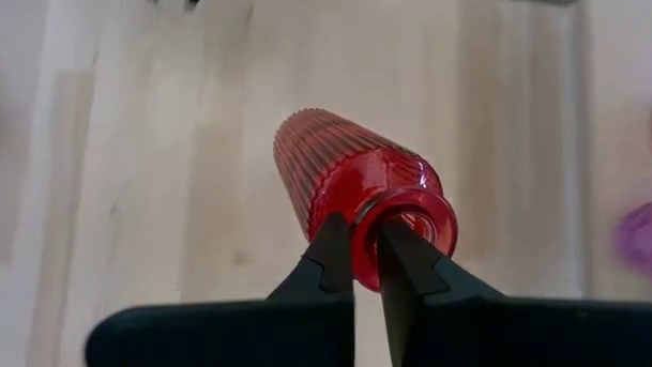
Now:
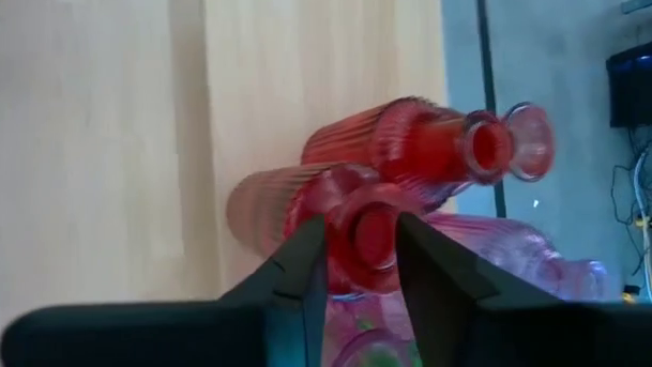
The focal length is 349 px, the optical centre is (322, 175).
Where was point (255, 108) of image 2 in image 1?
[630, 73]
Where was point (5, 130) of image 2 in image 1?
[355, 94]
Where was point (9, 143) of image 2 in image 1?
[356, 105]
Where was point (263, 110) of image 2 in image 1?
[636, 76]
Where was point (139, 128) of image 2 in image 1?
[440, 105]
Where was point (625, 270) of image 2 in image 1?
out of view
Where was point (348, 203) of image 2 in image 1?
moved
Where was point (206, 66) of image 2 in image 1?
[595, 36]
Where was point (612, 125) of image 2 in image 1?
out of view
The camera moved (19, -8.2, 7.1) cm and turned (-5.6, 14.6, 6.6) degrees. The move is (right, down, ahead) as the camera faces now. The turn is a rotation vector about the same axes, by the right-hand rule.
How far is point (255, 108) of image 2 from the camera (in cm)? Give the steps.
In image 1: (630, 73)
Lens distortion: small
Corrected for the turn = (630, 73) rotated by (5.6, -14.6, -6.6) degrees = (493, 28)
Shift in x = 493 - 255 = 238 px
Pixels from centre = 493 - 322 = 171 px
Depth = (focal length * move right - pixels from centre * move ahead) / shift = (349 * 19 - 171 * 7.1) / 238 = (6631 - 1214.1) / 238 = 5416.9 / 238 = 22.8 cm
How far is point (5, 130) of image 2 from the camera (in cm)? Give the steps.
In image 1: (355, 94)
Lens distortion: small
Corrected for the turn = (355, 94) rotated by (5.6, -14.6, -6.6) degrees = (253, 58)
Shift in x = 253 - 5 = 248 px
Pixels from centre = 253 - 322 = -69 px
Depth = (focal length * move right - pixels from centre * move ahead) / shift = (349 * 19 - (-69) * 7.1) / 248 = (6631 - (-489.9)) / 248 = 7120.9 / 248 = 28.7 cm
